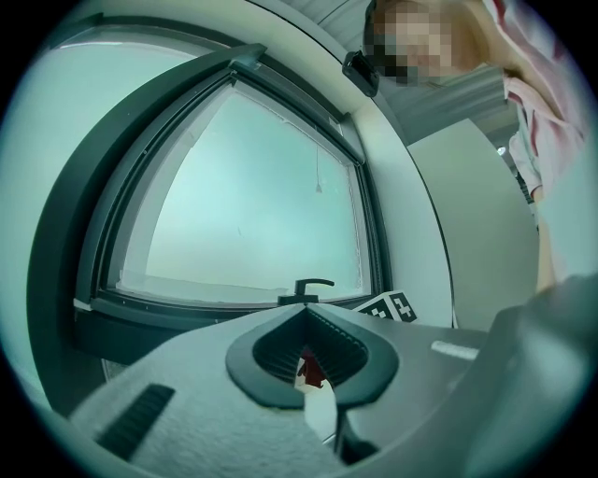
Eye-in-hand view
<question>Out of pixel (236,203) and pixel (369,162), which one is the farther away? Reply in plain English.</question>
<answer>I'd go with pixel (369,162).</answer>
<question>Report the point-to-point distance between pixel (363,320) and pixel (236,203). Measure in centimetres. Reply in plain English.</question>
<answer>Roughly 34.4 centimeters.</answer>
<question>Does pixel (389,227) lie farther from the camera than pixel (397,300)? (yes/no)</question>
<answer>yes</answer>
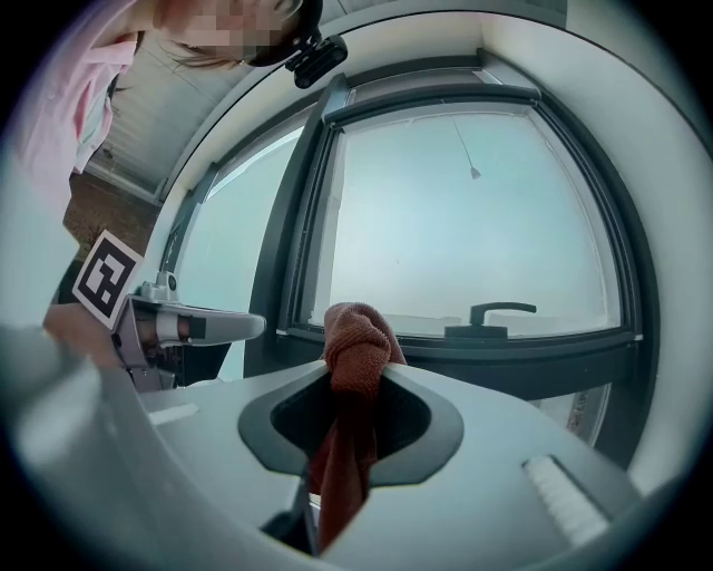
<question>Out of pixel (477,357) and pixel (344,250), which one is the farther away? Reply in plain English.</question>
<answer>I'd go with pixel (344,250).</answer>
<question>Report the point-to-point distance between pixel (332,262) and pixel (323,294). Measure in centimetres. Reply in plain English.</question>
<answer>Roughly 9.2 centimeters.</answer>
<question>Does pixel (437,223) lie farther from the camera than pixel (332,262)? (yes/no)</question>
<answer>no</answer>
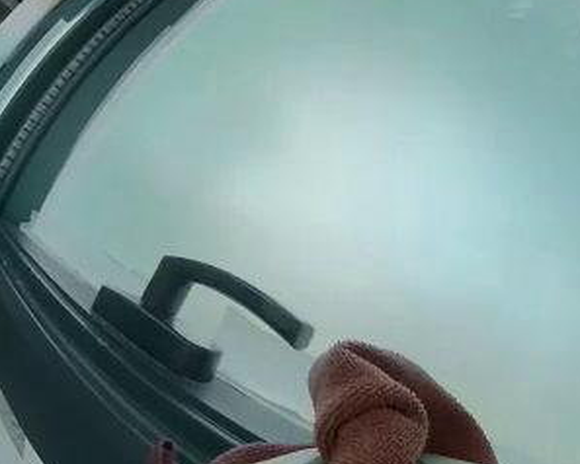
<question>Report the point-to-point distance between pixel (188,75) and pixel (149,232). Measure in centimetres. Reply in plain English.</question>
<answer>Roughly 23.2 centimeters.</answer>
<question>Does pixel (541,287) lie farther from the camera than pixel (206,457)? (yes/no)</question>
<answer>yes</answer>
